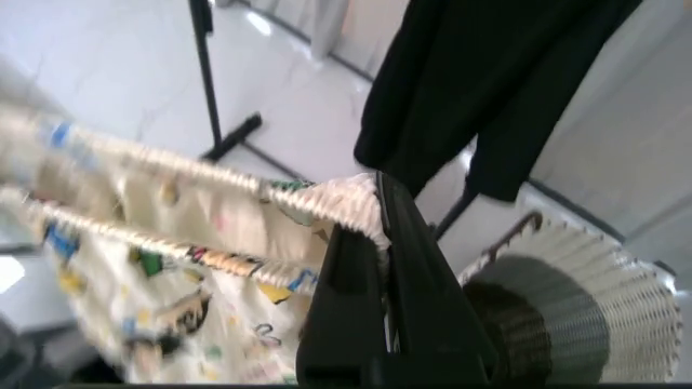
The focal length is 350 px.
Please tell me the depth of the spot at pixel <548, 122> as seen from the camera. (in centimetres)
Approximately 34.1 centimetres
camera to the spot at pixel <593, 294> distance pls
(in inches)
Approximately 30.2 inches
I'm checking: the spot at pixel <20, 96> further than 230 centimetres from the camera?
No
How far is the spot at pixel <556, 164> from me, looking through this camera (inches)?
Approximately 48.0 inches
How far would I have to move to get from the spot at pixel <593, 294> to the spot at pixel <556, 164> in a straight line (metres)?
Approximately 0.592 metres
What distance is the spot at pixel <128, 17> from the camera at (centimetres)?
Approximately 142.9 centimetres
